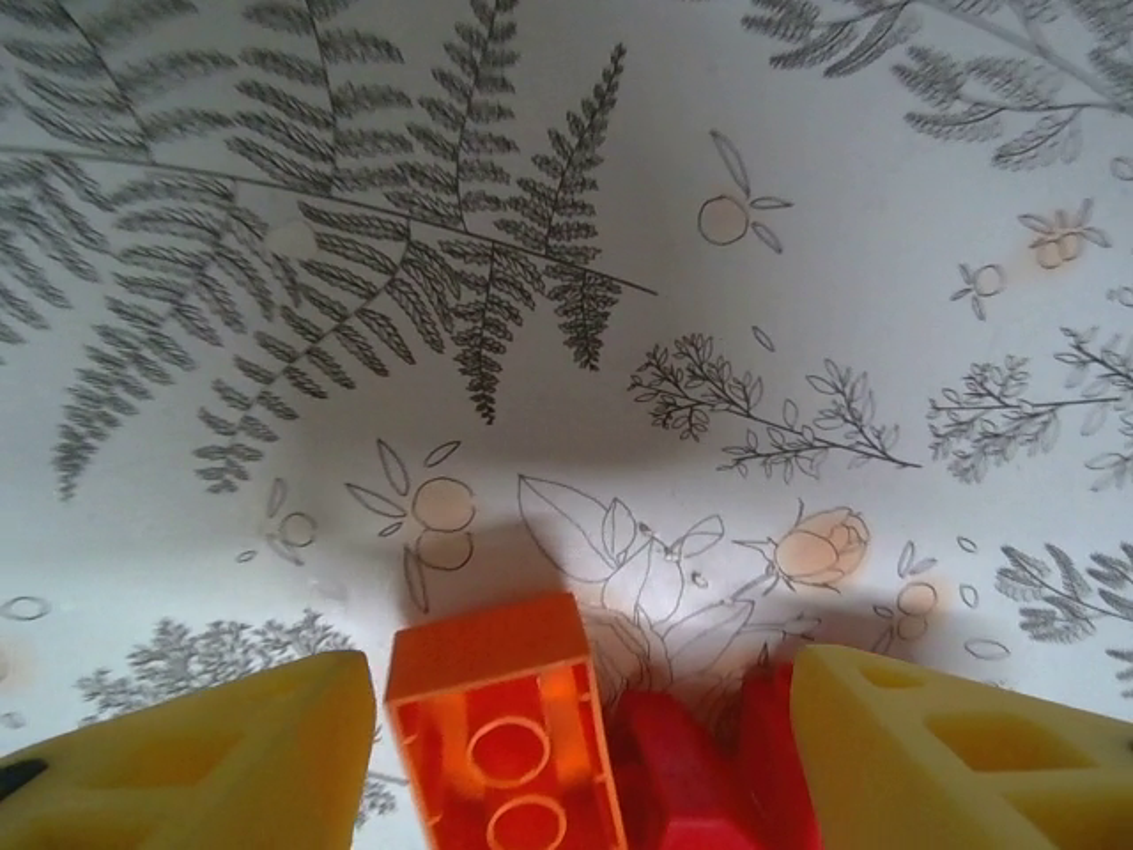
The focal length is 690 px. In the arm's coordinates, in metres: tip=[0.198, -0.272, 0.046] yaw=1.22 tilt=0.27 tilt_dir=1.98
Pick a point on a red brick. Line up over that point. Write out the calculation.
Red brick: pixel (682, 771)
Spot straight below the gripper: (563, 612)
Gap right in the picture ≈ 0.019 m
Gap up in the picture ≈ -0.031 m
Picture right, in the arm's axes = (cos(yaw), sin(yaw)) = (cos(1.22), sin(1.22)) = (0.344, 0.939)
Picture up, in the arm's axes = (-sin(yaw), cos(yaw)) = (-0.939, 0.344)
Move = gap right × picture right + gap up × picture up = 0.019 × (0.344, 0.939) + (-0.031) × (-0.939, 0.344) = (0.036, 0.007) m
New position = tip + move = (0.198, -0.272) + (0.036, 0.007) = (0.234, -0.265) m
Length of the move = √(0.036² + 0.007²) = 0.037 m
Lined up before moving (within 0.02 m)? 0.037 ≥ 0.02, so no
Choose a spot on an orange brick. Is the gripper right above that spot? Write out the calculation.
Orange brick: pixel (505, 734)
Spot straight below the gripper: (563, 612)
Gap right in the picture ≈ -0.011 m
Gap up in the picture ≈ -0.020 m
Picture right, in the arm's axes = (cos(yaw), sin(yaw)) = (cos(1.22), sin(1.22)) = (0.344, 0.939)
Picture up, in the arm's axes = (-sin(yaw), cos(yaw)) = (-0.939, 0.344)
Move = gap right × picture right + gap up × picture up = -0.011 × (0.344, 0.939) + (-0.020) × (-0.939, 0.344) = (0.015, -0.017) m
New position = tip + move = (0.198, -0.272) + (0.015, -0.017) = (0.213, -0.289) m
Length of the move = √(0.015² + (-0.017)²) = 0.023 m
Lined up (within 0.02 m)? 0.023 ≥ 0.02, so no
